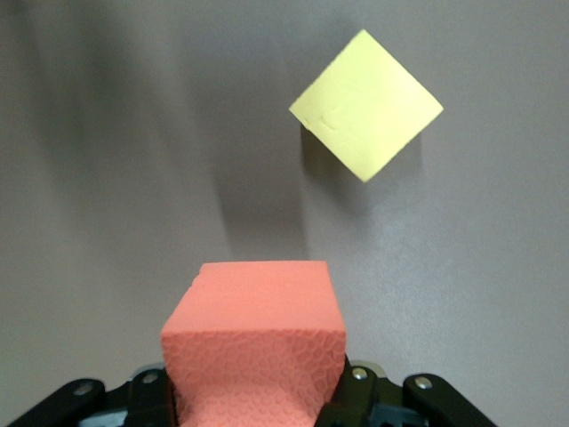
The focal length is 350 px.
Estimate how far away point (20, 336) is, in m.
0.33
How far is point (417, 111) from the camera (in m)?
0.19
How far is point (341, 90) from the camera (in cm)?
19.1
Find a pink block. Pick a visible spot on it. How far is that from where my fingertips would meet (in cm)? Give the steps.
Where the fingertips would meet: at (263, 340), depth ≈ 16.4 cm
Pink block: at (253, 337), depth ≈ 11.2 cm
Forward = object depth - fingertip depth = 11.2 - 16.4 = -5.2 cm
Right of the fingertips ≈ 0.0 cm
Down from the fingertips ≈ -2.0 cm
Total distance = sqrt(forward^2 + right^2 + down^2) = sqrt((-5.2)^2 + 0.0^2 + (-2.0)^2) = 5.6 cm
